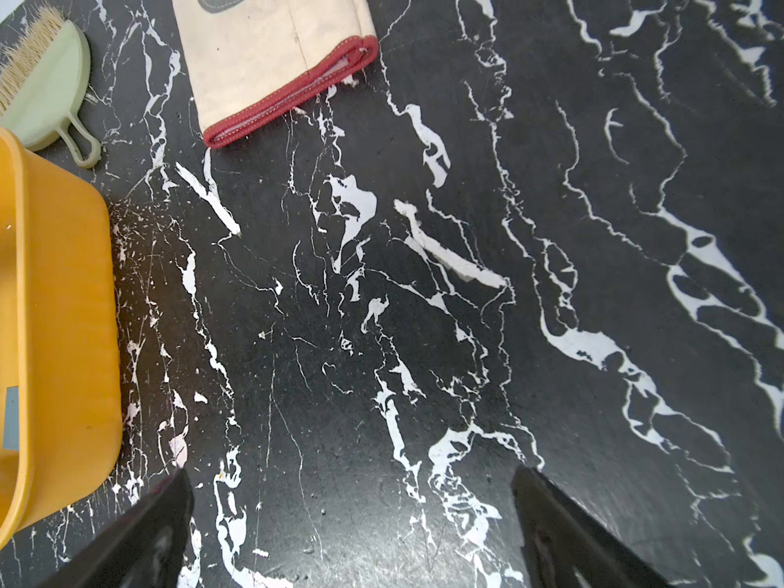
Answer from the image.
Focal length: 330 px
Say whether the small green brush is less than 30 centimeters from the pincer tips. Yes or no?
no
